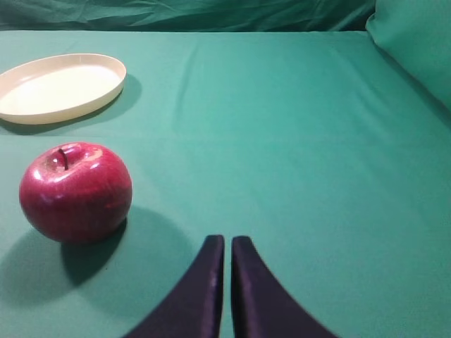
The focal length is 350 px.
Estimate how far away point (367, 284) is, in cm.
25.5
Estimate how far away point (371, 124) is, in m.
0.417
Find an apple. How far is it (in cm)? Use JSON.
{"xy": [75, 191], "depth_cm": 24.5}
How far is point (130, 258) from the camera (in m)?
0.276
